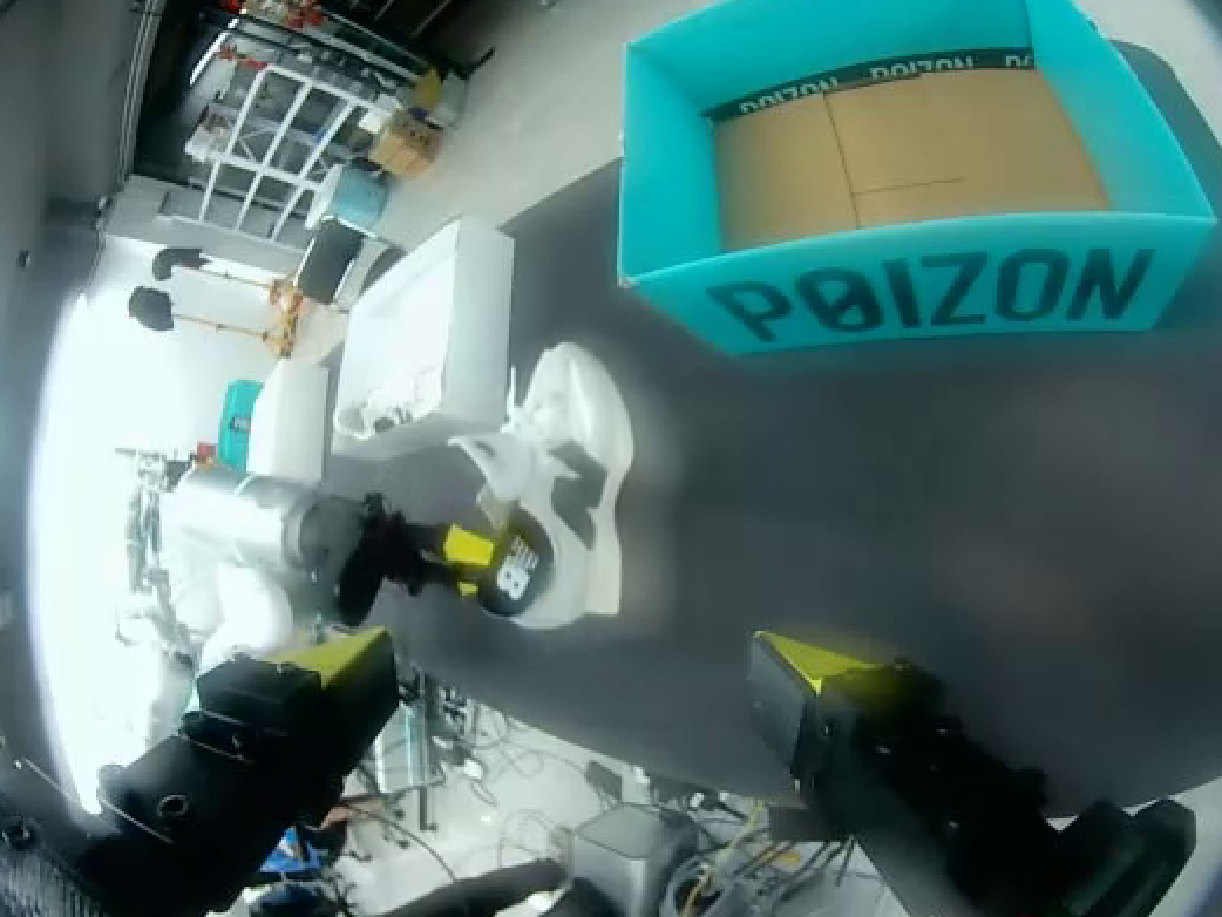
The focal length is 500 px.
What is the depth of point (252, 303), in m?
3.776
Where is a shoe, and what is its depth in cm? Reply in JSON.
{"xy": [559, 460], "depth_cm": 45.9}
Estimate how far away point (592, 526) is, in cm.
46.8
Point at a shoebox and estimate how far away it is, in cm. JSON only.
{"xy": [887, 148], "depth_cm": 31.8}
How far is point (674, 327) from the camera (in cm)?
47.3
